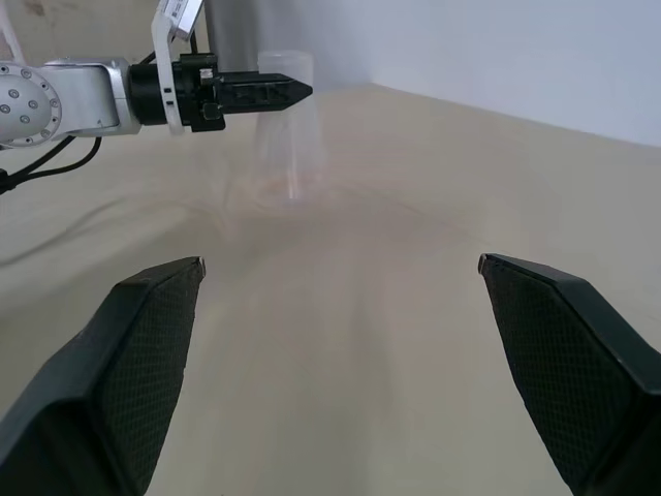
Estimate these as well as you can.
Which has more distance from the camera: the bottle near (289, 124) or the surface at (358, 454)?
bottle near (289, 124)

Quick one: depth of the surface at (154, 334)? Measure in centimetres. Digits only.
7.1

i need the depth for the surface at (235, 228)
Measure in centimetres. Digits only.
33.1

Looking at this photo, what's the depth of the surface at (276, 208)? Measure in centimetres. Digits only.
36.3

What's the depth of the surface at (356, 322) in this frame? Measure in centimetres. Digits only.
24.2

